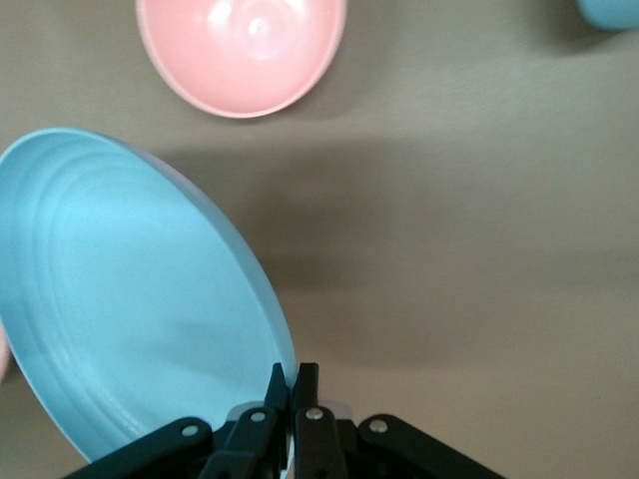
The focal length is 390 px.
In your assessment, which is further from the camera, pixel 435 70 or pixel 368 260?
pixel 368 260

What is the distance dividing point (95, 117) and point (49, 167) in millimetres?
192

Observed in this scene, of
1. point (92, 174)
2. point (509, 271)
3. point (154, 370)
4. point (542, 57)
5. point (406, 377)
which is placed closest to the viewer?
point (92, 174)

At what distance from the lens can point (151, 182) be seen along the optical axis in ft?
0.562

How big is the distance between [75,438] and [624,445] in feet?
1.459

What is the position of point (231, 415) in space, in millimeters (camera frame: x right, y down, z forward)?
(-42, 80, 176)

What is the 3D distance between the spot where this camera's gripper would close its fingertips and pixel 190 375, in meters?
0.081

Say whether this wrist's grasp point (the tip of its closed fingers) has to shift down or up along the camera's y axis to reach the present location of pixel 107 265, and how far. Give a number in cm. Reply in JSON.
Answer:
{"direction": "up", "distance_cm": 4.7}

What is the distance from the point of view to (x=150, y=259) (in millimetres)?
192

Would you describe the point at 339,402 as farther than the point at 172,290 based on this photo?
Yes

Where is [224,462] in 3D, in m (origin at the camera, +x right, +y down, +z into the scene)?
(-0.023, 0.052, 0.089)

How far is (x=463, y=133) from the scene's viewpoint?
11.72 inches

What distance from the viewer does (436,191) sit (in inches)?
12.30

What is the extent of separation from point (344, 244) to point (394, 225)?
4.6 centimetres

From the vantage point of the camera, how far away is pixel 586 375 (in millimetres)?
337

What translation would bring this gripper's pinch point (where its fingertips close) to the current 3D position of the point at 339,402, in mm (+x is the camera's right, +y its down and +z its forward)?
(29, 100, 217)

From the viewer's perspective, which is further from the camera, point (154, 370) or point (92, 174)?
point (154, 370)

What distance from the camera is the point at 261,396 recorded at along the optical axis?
195 mm

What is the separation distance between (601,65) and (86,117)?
0.413 m

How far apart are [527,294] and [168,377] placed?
11.18 inches

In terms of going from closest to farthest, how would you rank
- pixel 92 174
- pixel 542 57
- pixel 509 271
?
pixel 92 174
pixel 542 57
pixel 509 271

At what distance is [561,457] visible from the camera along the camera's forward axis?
0.364 meters

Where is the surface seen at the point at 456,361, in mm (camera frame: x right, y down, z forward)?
(123, 110, 351)

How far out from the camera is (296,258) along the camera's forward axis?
346 mm

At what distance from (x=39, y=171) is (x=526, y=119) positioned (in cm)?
31.2

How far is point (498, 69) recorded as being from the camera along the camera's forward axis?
282mm

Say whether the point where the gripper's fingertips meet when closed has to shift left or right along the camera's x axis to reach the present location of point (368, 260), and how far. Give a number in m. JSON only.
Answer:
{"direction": "right", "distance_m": 0.052}
